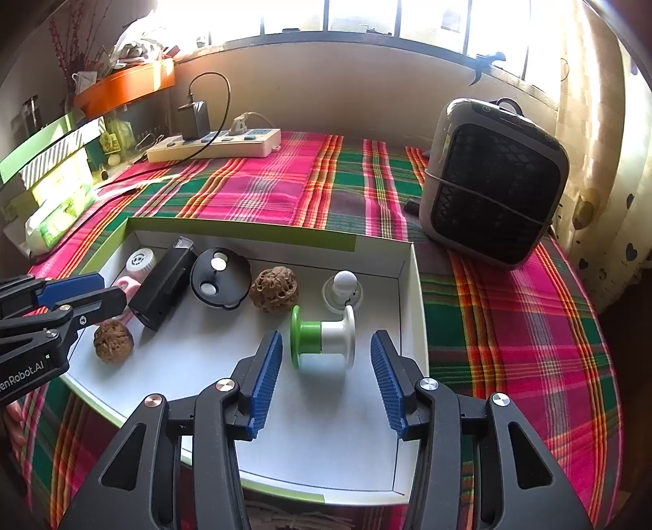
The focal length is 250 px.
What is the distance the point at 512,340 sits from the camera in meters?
0.145

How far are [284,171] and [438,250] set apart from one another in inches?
8.21

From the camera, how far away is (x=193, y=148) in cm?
32.9

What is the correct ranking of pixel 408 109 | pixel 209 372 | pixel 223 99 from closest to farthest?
1. pixel 209 372
2. pixel 408 109
3. pixel 223 99

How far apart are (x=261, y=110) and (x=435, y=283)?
505 mm

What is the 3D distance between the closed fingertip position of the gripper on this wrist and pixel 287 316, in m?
0.036

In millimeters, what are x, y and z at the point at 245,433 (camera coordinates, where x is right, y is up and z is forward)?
(-25, -50, 64)

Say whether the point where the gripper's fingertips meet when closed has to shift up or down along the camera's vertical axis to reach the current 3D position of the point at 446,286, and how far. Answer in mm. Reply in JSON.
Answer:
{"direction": "up", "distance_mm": 27}

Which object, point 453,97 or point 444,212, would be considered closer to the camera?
point 444,212

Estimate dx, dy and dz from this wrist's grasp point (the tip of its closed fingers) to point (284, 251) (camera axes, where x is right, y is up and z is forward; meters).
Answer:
(-0.029, 0.052, 0.045)

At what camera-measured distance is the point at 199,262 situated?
150mm

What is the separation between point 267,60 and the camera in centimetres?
37.1

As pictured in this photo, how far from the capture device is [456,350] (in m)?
0.142

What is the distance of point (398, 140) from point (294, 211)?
13.90 inches

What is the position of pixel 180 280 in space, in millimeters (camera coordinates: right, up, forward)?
(-97, -5, 150)

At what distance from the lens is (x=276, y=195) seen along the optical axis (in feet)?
0.818

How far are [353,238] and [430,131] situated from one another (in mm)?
419

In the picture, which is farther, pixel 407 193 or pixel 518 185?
pixel 407 193

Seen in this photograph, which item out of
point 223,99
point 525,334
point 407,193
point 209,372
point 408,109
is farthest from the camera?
point 223,99

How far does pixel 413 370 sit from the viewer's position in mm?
85

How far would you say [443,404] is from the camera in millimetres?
65

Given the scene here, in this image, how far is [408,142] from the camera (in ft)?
1.462

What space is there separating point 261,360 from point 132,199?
1.051 feet

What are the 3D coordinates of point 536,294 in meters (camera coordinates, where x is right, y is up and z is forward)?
(0.202, -0.020, 0.176)

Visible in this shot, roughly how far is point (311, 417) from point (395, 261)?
0.112 meters

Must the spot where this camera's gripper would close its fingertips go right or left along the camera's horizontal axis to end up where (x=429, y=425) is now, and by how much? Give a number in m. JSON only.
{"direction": "right", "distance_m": 0.030}
